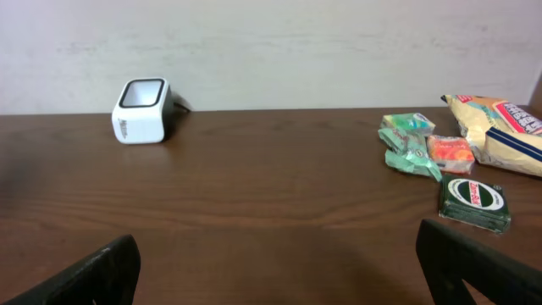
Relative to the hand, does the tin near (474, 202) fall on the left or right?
Right
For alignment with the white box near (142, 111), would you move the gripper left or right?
Left
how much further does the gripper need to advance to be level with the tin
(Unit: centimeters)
18.6 centimeters
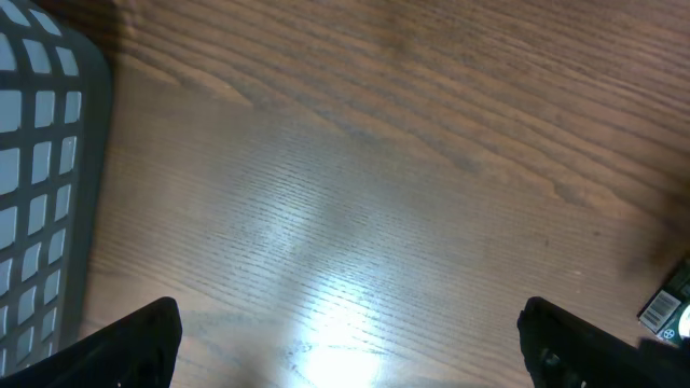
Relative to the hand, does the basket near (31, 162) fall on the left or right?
Left
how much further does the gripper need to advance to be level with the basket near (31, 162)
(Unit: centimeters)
12.3 centimeters
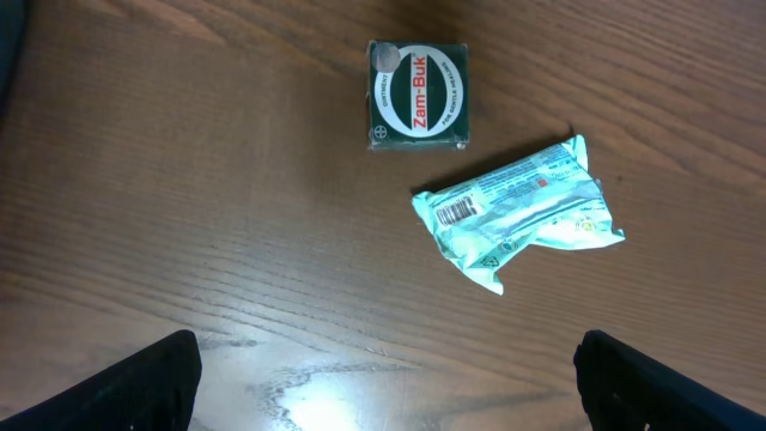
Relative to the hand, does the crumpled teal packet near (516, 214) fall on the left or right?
Right
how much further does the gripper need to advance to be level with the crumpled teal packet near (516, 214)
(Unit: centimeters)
14.5 centimeters
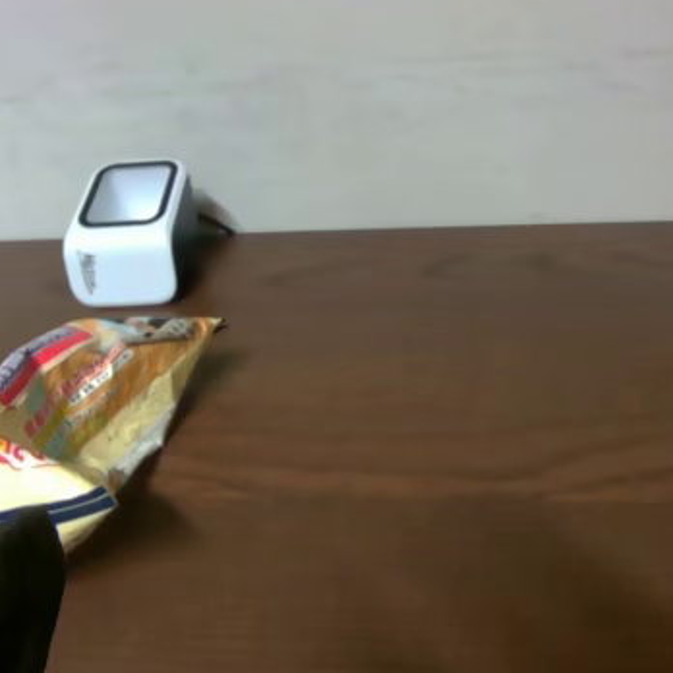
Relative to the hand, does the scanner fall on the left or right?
Left
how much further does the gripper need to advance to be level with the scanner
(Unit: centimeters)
39.9 centimeters
